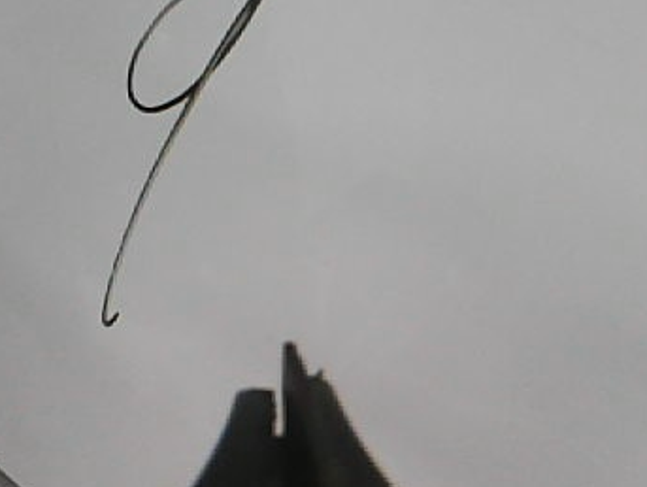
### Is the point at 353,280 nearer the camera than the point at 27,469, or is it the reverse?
For the point at 353,280 versus the point at 27,469, closer to the camera is the point at 353,280.

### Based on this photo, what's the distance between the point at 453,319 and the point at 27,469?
Measured in 3D, the distance from the point at 453,319 to the point at 27,469 is 228 mm.

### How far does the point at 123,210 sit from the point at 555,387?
The distance from the point at 555,387 to the point at 123,210 is 204 mm.

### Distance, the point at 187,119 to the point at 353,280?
The estimated distance from the point at 353,280 to the point at 187,119 is 106 mm.

